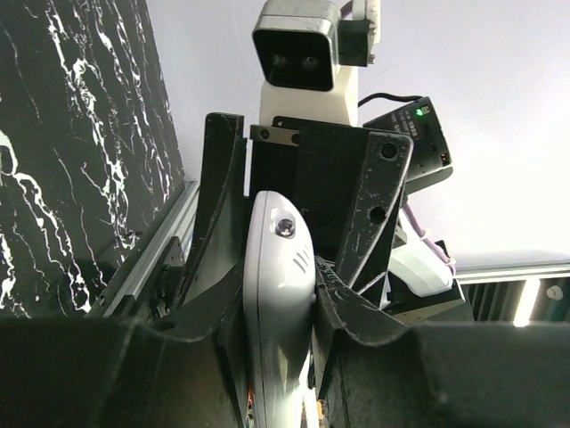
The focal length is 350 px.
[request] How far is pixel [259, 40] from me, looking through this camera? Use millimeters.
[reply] About 175 mm.
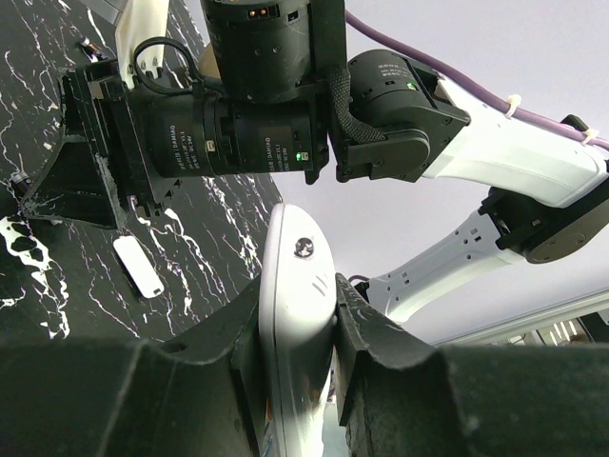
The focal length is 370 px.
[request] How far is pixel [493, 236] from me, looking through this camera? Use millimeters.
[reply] About 401 mm.
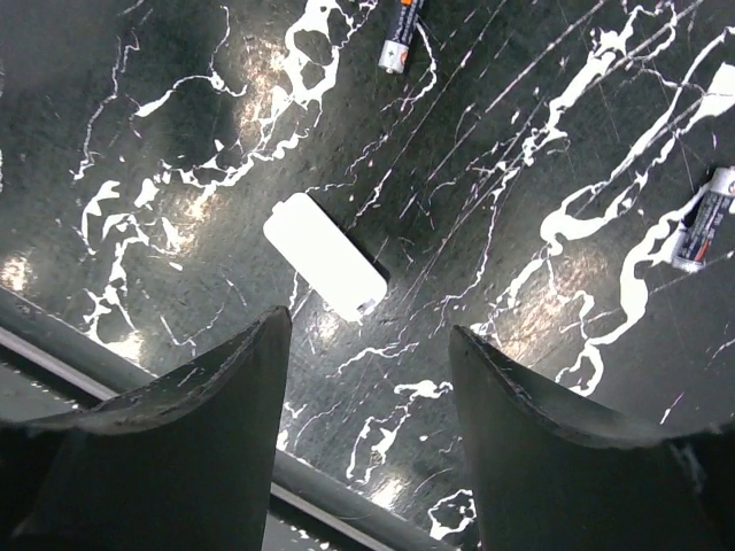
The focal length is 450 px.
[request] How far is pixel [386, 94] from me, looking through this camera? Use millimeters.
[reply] About 182 mm.
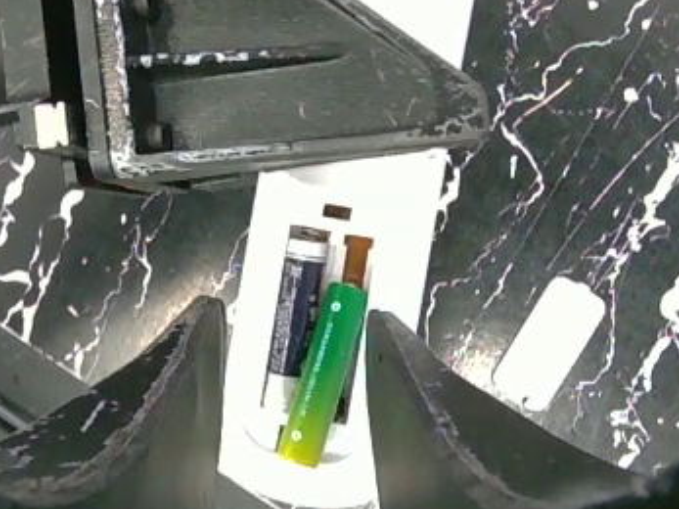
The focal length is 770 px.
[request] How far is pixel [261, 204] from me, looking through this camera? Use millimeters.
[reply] About 189 mm.
